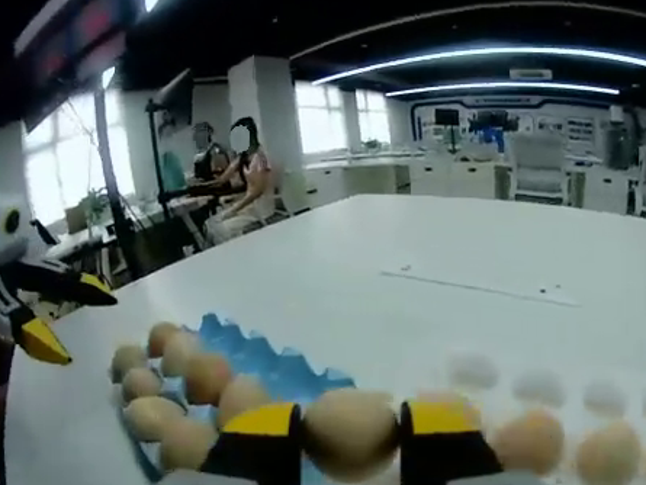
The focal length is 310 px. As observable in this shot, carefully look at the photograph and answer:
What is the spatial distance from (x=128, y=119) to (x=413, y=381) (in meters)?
4.936

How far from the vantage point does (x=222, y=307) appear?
0.413m

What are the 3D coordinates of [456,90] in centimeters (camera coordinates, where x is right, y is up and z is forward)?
(290.7, 348.3, 578.7)

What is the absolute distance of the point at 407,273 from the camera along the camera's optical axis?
0.432m

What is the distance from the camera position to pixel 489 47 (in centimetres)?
341.5

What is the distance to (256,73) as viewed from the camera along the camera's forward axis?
3808 mm

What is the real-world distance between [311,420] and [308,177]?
3560 mm

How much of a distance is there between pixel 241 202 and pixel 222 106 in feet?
11.367

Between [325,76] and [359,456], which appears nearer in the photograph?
[359,456]

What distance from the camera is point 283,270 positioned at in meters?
0.518

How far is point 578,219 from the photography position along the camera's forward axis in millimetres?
567

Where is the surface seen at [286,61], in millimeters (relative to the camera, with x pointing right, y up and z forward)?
(-619, 2820, 4143)

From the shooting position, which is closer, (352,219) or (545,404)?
(545,404)

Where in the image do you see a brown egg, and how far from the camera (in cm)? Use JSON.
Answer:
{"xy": [350, 445], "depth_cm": 8.5}

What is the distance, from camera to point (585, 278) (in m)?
0.317

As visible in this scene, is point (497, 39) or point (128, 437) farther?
point (497, 39)

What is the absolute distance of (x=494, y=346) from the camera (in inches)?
9.63

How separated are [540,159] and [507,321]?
223.0 centimetres

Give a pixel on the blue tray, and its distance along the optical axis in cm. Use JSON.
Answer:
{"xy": [270, 365], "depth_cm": 24.5}

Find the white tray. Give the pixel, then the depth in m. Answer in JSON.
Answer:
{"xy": [537, 386], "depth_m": 0.151}

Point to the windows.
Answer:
(320, 118)
